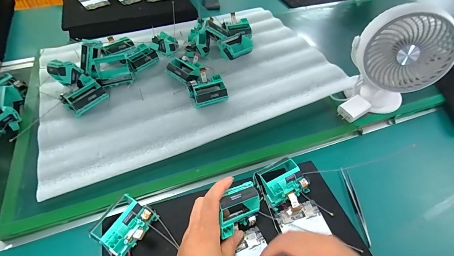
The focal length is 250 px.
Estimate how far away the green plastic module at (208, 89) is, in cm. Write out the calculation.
Opposite edges: (190, 96), (225, 86)
Physical size across the line of sight ≈ 7.2 cm
Apparent size = √((225 − 190)² + (96 − 86)²) = 36 px
Depth = focal length × physical size / apparent size = 250 × 7.2 / 36 = 50.0 cm
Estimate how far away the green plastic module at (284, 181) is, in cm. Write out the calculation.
Opposite edges: (260, 193), (300, 169)
Physical size across the line of sight ≈ 7.1 cm
Apparent size = √((300 − 260)² + (193 − 169)²) = 47 px
Depth = focal length × physical size / apparent size = 250 × 7.1 / 47 = 37.8 cm
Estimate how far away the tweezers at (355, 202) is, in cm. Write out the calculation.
Opposite edges: (342, 168), (371, 246)
Physical size across the line of sight ≈ 13.0 cm
Apparent size = √((371 − 342)² + (246 − 168)²) = 83 px
Depth = focal length × physical size / apparent size = 250 × 13.0 / 83 = 39.2 cm
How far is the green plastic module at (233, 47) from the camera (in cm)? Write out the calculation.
Opposite edges: (220, 53), (252, 40)
Physical size across the line of sight ≈ 8.3 cm
Apparent size = √((252 − 220)² + (53 − 40)²) = 35 px
Depth = focal length × physical size / apparent size = 250 × 8.3 / 35 = 59.3 cm
